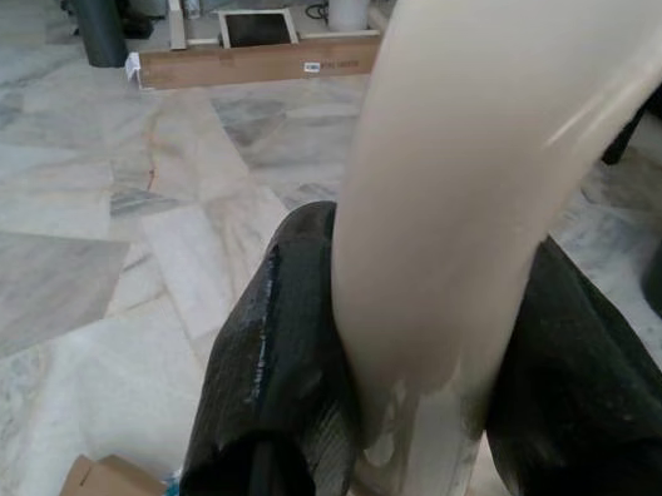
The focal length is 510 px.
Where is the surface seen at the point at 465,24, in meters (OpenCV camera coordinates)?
(0.019, -0.032, 0.071)

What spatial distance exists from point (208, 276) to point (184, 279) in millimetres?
46

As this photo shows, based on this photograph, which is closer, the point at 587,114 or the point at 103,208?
the point at 587,114

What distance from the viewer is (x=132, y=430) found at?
2.618 feet

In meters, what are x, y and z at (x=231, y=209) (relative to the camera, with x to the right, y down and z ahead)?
(-0.225, -0.088, 1.148)

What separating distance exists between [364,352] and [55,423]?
893 millimetres

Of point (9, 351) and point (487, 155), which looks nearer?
point (487, 155)

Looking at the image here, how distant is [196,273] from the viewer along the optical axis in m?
1.014

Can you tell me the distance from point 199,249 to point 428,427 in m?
1.030

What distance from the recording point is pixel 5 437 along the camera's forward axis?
0.785m

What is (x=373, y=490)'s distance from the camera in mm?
77

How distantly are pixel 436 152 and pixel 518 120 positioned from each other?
0.012 metres

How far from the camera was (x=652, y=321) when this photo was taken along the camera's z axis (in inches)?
38.40

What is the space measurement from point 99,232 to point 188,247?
198mm

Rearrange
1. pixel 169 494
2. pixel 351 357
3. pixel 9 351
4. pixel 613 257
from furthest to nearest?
pixel 613 257 → pixel 9 351 → pixel 169 494 → pixel 351 357

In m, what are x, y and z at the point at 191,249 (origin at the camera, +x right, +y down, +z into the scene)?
(-0.290, 0.003, 1.056)

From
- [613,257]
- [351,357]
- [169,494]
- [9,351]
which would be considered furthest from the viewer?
[613,257]

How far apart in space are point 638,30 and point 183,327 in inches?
36.56

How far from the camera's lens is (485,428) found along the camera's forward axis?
0.073 meters

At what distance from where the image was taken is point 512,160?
0.074 meters

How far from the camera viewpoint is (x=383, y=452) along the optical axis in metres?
0.071

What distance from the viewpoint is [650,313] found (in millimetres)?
988

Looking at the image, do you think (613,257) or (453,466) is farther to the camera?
(613,257)
